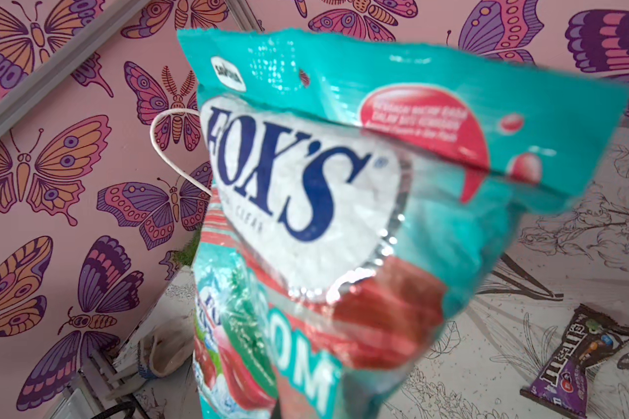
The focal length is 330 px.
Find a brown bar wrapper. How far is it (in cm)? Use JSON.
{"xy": [579, 365], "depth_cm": 34.8}
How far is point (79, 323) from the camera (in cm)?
66.3
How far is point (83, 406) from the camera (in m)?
0.627
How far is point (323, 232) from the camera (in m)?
0.064
